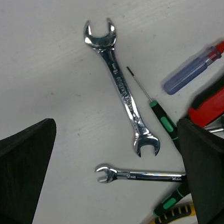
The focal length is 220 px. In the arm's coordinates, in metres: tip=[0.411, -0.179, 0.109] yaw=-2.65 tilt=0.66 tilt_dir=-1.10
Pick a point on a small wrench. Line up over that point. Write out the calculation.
Small wrench: pixel (137, 174)
Where the gripper would land: (118, 95)
Gap right in the picture ≈ 0.021 m
Gap up in the picture ≈ -0.103 m
Picture right, in the arm's axes = (cos(yaw), sin(yaw)) = (cos(-2.65), sin(-2.65)) = (-0.882, -0.472)
Picture up, in the arm's axes = (-sin(yaw), cos(yaw)) = (0.472, -0.882)
Move = gap right × picture right + gap up × picture up = 0.021 × (-0.882, -0.472) + (-0.103) × (0.472, -0.882) = (-0.067, 0.081) m
Goal = tip + move = (0.411, -0.179) + (-0.067, 0.081) = (0.344, -0.098) m
Length of the move = √((-0.067)² + 0.081²) = 0.105 m
Lined up before the move (within 0.02 m)? 0.105 ≥ 0.02, so no
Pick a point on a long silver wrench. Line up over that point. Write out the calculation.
Long silver wrench: pixel (122, 90)
Where the gripper would land: (118, 95)
Gap right in the picture ≈ 0.004 m
Gap up in the picture ≈ 0.006 m
Picture right, in the arm's axes = (cos(yaw), sin(yaw)) = (cos(-2.65), sin(-2.65)) = (-0.882, -0.472)
Picture up, in the arm's axes = (-sin(yaw), cos(yaw)) = (0.472, -0.882)
Move = gap right × picture right + gap up × picture up = 0.004 × (-0.882, -0.472) + 0.006 × (0.472, -0.882) = (-0.001, -0.007) m
Goal = tip + move = (0.411, -0.179) + (-0.001, -0.007) = (0.410, -0.186) m
Length of the move = √((-0.001)² + (-0.007)²) = 0.007 m
Lined up before the move (within 0.02 m)? 0.007 < 0.02, so yes
